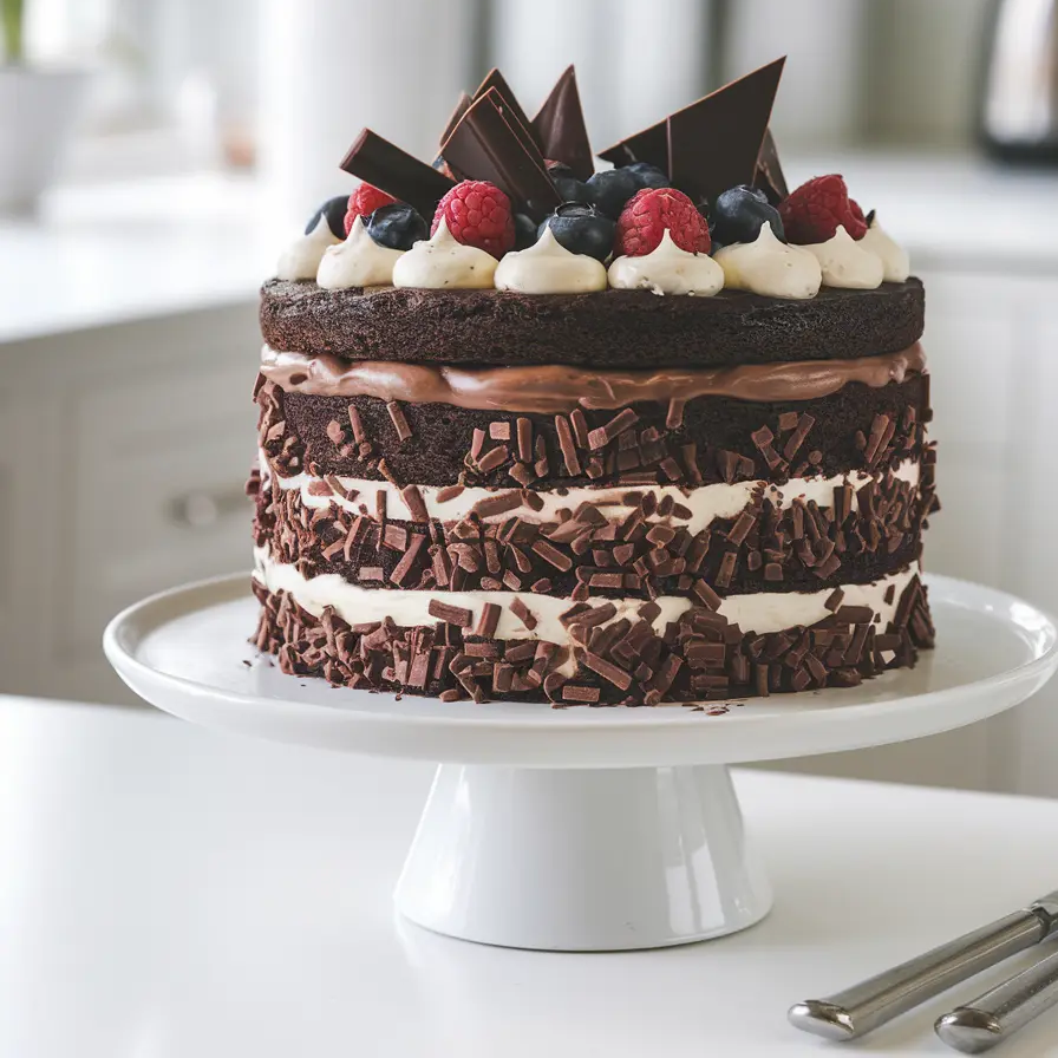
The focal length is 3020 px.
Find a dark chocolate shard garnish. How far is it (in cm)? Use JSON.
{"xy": [722, 134], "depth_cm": 96.0}
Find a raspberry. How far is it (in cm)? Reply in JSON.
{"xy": [658, 221], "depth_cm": 90.8}
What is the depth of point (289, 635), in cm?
94.8
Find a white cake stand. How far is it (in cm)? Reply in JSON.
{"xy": [583, 770], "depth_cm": 92.1}
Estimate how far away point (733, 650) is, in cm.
91.0
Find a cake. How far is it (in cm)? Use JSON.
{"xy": [593, 418], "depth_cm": 89.1}
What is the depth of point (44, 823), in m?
0.99
